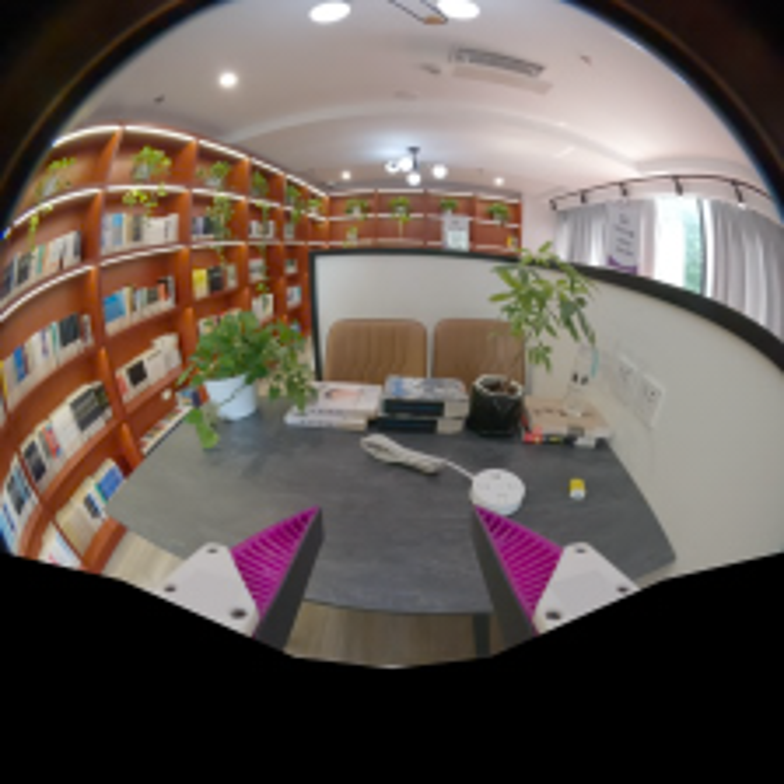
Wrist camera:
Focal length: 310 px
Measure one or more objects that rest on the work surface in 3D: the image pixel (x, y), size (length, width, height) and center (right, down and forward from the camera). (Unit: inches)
- white round power strip: [498, 491]; [3.9, 3.5, 1.3]; [7.5, 7.4, 20.5] in

